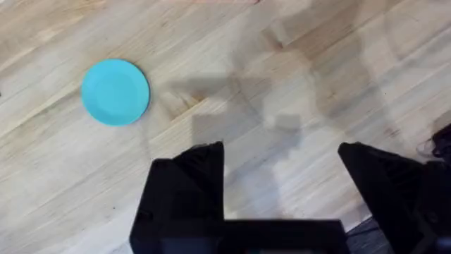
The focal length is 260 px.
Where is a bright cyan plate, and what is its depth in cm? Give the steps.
Pixel: (115, 92)
Endpoints: (81, 94), (150, 90)
Apparent span = √((150 - 81)² + (94 - 90)²) = 69 px
Actual span ≈ 12.0 cm
Distance = focal length · actual span / apparent span = 260 · 12.0 / 69 = 45.2 cm
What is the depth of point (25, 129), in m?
0.450
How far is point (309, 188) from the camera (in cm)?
47.9
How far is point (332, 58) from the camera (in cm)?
46.2
